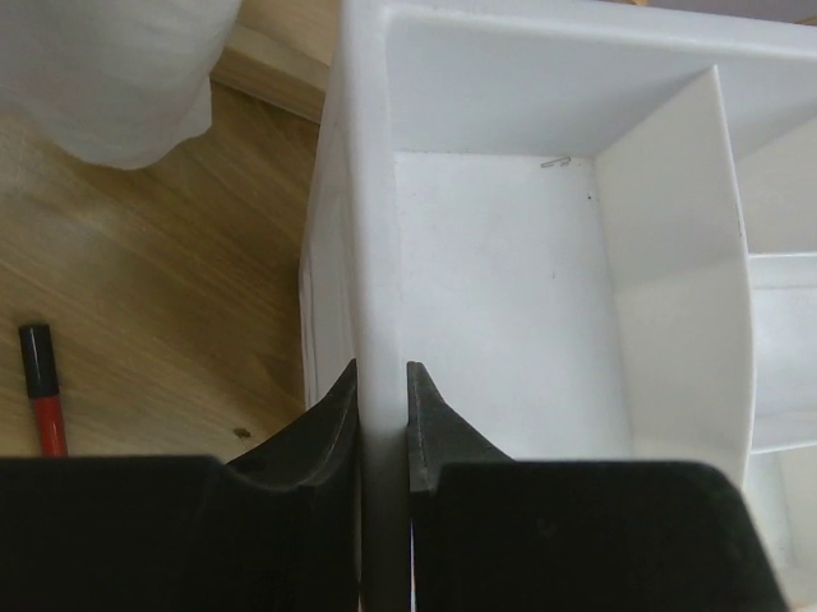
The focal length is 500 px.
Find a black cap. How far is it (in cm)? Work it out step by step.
Position in the image: (35, 337)
Edges: (33, 325), (44, 396)
Span in pixels = √((44 − 33)² + (396 − 325)²) = 72 px
True span ≈ 3.8 cm
Distance from the camera = focal length × true span ÷ span in pixels = 500 × 3.8 ÷ 72 = 26.4 cm
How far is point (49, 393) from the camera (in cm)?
26.3
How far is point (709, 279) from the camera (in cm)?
17.9
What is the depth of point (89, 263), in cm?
27.8
